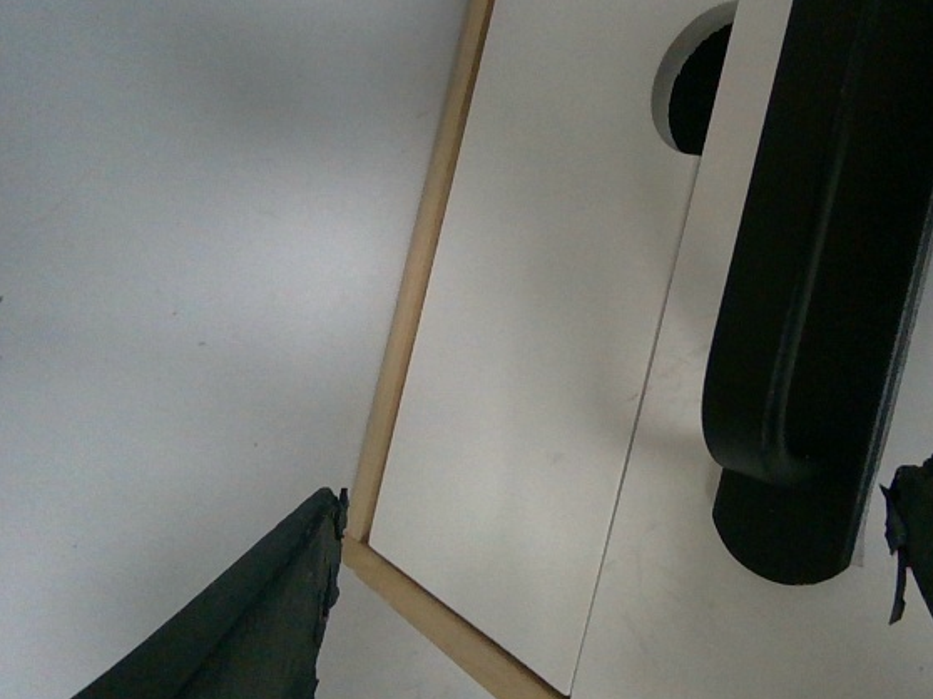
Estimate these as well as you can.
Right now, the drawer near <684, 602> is 5 cm from the gripper tips.
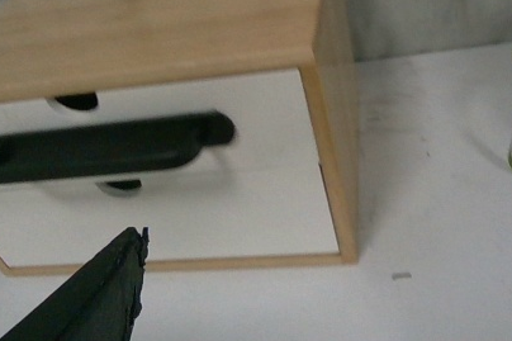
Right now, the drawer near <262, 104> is 22 cm from the gripper tips.
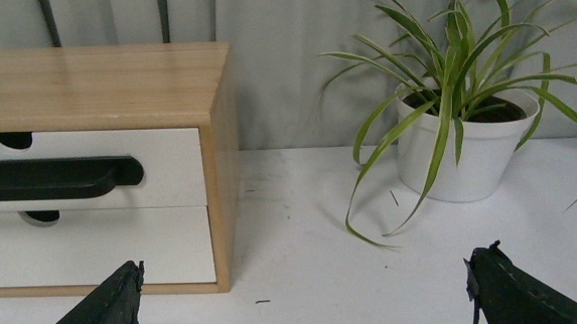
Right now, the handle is 28 cm from the gripper tips.
